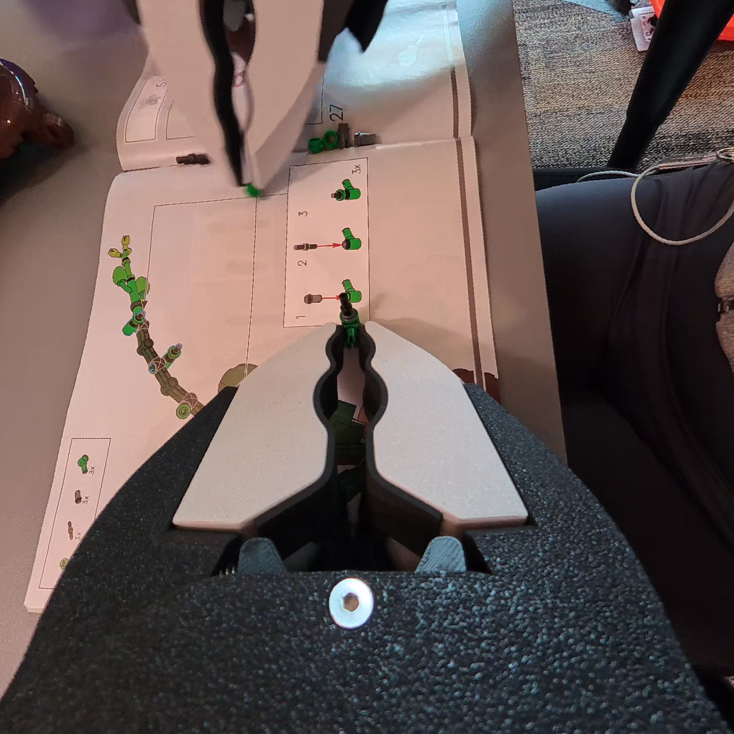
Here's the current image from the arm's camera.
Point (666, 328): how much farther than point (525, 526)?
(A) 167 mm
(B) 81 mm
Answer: A
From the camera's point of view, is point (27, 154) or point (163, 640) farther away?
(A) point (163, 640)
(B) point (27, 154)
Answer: B
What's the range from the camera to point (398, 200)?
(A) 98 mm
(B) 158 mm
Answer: B
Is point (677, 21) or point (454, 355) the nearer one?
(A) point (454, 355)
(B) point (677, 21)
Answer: A
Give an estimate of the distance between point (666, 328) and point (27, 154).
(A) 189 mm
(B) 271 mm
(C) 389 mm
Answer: C
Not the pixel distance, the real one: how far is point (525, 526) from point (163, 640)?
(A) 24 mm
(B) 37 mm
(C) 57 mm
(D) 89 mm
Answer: C
